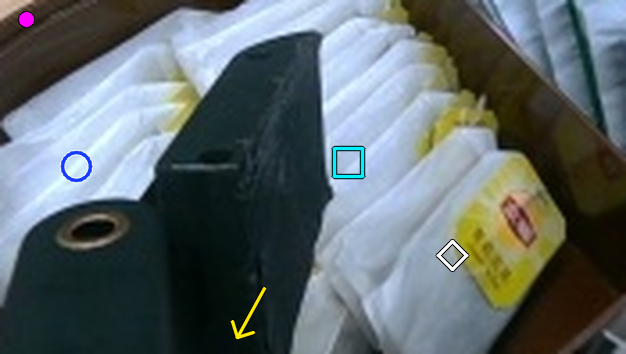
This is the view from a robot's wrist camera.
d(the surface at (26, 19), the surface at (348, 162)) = 8 cm
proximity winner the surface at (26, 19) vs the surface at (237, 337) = The surface at (237, 337)
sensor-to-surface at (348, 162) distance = 18 cm
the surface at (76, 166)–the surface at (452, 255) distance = 9 cm
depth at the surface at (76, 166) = 19 cm
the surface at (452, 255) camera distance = 18 cm
